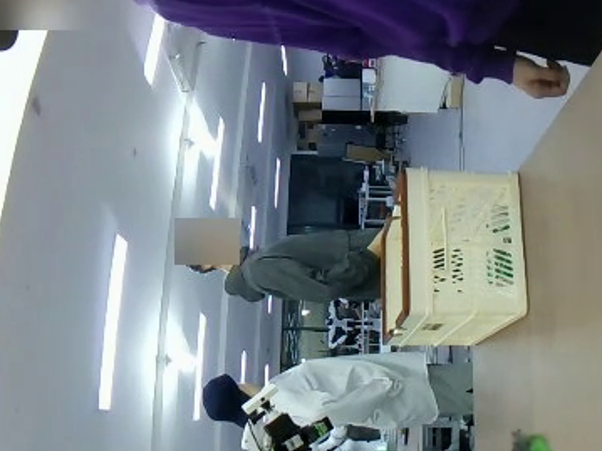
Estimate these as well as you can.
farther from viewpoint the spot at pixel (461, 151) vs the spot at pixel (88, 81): The spot at pixel (461, 151).
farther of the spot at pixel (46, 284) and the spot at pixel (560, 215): The spot at pixel (46, 284).
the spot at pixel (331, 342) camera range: 5.1 m.
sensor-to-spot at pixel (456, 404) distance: 1.9 m.
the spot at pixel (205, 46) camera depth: 4.6 m.
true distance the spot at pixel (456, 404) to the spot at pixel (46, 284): 1.8 m.
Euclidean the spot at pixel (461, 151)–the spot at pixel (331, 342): 2.1 m.
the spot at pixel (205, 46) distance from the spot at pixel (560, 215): 4.1 m.
